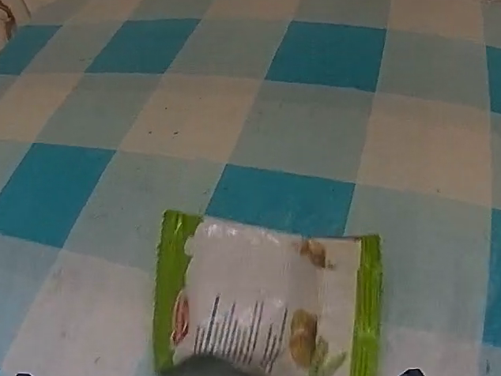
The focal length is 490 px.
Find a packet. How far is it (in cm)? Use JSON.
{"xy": [280, 305], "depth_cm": 14.8}
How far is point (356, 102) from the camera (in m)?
0.212
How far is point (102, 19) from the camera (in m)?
0.303
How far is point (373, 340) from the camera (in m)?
0.148
